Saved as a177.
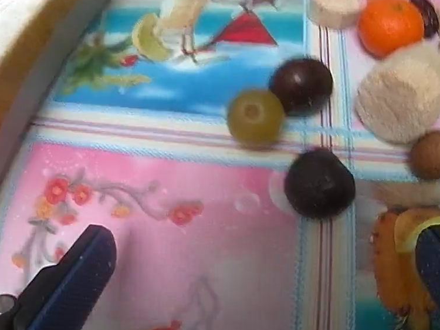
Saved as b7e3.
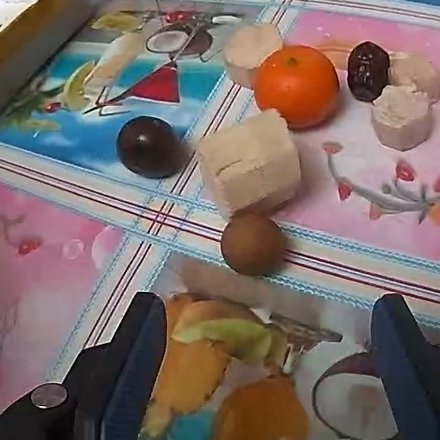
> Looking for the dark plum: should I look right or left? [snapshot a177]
right
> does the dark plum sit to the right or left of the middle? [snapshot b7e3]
left
